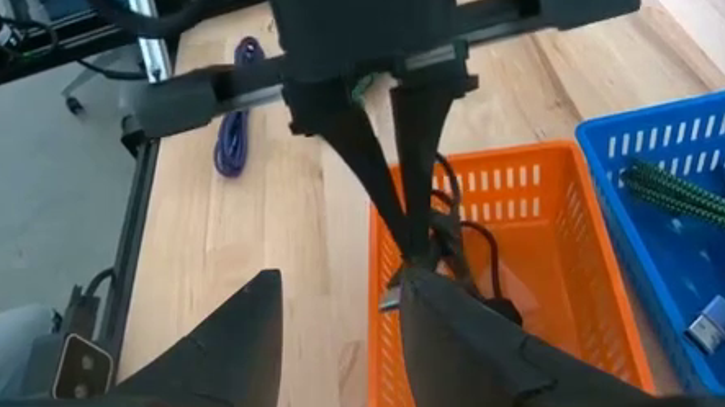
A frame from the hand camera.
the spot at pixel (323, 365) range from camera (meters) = 0.311
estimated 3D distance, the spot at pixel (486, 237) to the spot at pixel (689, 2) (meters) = 0.266
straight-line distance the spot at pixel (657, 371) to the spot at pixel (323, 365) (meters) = 0.169
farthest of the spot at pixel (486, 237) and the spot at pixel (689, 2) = spot at pixel (689, 2)
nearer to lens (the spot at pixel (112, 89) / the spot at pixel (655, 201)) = spot at pixel (655, 201)
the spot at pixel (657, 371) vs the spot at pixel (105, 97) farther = spot at pixel (105, 97)
